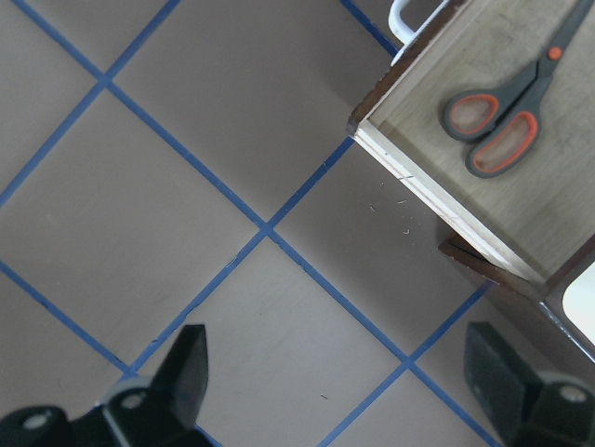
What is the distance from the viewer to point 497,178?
1.221 ft

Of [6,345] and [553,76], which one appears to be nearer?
[553,76]

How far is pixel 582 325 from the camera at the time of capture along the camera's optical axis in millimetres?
293

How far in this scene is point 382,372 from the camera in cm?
52.6

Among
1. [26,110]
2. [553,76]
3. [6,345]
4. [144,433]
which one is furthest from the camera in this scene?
[6,345]

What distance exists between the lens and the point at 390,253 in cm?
50.4

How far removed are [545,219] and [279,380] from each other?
341 mm

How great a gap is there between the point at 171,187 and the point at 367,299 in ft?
0.85

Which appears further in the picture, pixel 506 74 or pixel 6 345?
pixel 6 345

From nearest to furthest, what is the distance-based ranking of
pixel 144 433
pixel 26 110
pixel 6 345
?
pixel 144 433 → pixel 26 110 → pixel 6 345

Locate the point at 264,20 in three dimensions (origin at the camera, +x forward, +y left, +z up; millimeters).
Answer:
(459, 43, 213)

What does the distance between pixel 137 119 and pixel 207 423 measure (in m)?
0.36

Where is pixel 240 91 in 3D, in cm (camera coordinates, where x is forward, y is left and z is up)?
(47.0, 7.0, 14.1)

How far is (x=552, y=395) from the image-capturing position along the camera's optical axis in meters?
0.10

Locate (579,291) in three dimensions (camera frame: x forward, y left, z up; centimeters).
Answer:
(29.1, -18.5, -4.7)

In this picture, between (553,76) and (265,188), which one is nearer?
(553,76)

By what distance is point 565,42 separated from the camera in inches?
14.20

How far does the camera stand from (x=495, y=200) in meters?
0.37

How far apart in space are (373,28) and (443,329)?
0.35m

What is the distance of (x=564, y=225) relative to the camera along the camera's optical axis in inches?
14.66

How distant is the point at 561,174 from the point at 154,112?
401mm

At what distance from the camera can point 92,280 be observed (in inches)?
19.54

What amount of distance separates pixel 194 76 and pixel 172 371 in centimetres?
41.3
